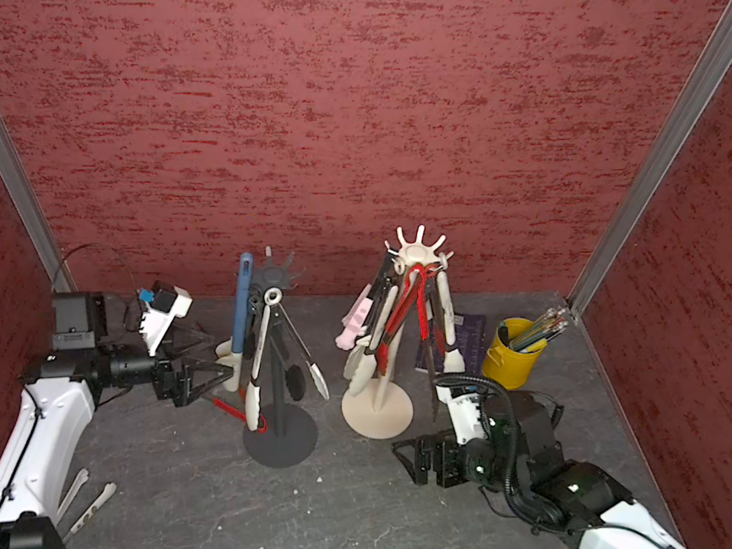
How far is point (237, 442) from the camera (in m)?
1.000
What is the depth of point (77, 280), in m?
1.234
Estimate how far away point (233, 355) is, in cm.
80.4
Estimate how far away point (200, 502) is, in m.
0.923
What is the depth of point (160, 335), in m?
0.686
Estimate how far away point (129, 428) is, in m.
1.013
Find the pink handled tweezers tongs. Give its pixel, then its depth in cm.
(353, 324), 80.0 cm
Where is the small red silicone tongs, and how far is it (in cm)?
(420, 271), 70.4 cm
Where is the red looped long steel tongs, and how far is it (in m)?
(426, 274), 0.723 m
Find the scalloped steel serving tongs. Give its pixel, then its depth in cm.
(361, 360), 82.2 cm
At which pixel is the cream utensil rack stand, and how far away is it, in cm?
(377, 410), 103.8 cm
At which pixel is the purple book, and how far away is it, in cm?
(471, 333), 116.0 cm
